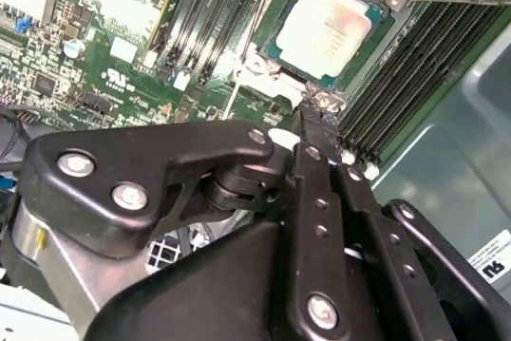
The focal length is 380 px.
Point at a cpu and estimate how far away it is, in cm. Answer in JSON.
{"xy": [333, 16], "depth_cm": 20.3}
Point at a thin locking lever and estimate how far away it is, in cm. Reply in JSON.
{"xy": [466, 0], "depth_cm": 16.2}
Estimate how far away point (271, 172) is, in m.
0.111
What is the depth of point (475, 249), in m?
0.175
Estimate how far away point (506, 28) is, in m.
0.218
